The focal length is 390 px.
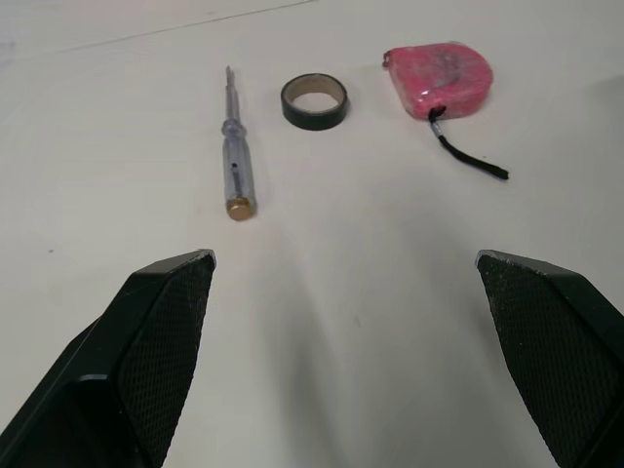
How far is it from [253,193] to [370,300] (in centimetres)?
8.5

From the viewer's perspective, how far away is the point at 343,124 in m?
0.24

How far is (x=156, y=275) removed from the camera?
75mm

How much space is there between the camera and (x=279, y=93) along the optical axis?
0.850ft

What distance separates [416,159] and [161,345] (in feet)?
0.61

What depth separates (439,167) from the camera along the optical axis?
21.5cm

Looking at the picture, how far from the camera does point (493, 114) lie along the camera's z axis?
240mm

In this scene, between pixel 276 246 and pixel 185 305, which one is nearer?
pixel 185 305

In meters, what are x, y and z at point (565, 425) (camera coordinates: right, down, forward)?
(0.045, 0.034, 0.067)

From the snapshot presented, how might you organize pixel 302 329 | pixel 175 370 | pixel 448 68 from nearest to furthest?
pixel 175 370 → pixel 302 329 → pixel 448 68

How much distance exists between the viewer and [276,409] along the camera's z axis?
147 millimetres

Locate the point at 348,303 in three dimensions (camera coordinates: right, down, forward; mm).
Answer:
(16, 31, 171)

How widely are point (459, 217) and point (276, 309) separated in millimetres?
103

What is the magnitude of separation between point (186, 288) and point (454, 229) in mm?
146

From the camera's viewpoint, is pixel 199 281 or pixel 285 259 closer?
pixel 199 281

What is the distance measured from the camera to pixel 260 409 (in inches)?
5.75

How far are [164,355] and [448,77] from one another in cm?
22.5

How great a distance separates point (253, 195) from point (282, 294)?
61 mm

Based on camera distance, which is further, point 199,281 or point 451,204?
point 451,204

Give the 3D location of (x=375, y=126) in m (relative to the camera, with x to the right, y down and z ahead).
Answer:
(0.038, -0.066, 0.236)

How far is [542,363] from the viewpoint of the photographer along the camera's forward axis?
2.91 inches

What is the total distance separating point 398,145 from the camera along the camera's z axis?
0.23 m

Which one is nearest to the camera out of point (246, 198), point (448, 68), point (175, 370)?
point (175, 370)
